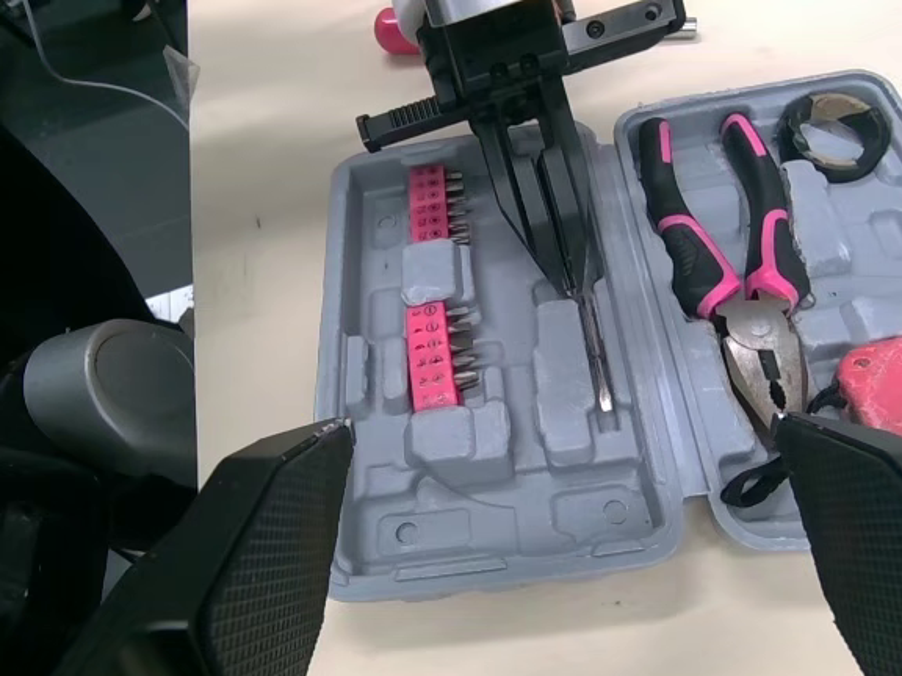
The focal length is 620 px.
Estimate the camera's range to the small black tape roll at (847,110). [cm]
25.6 centimeters
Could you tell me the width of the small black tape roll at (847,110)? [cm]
4.3 centimeters
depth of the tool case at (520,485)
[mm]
212 millimeters
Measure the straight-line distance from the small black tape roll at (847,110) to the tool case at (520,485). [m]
0.210 meters
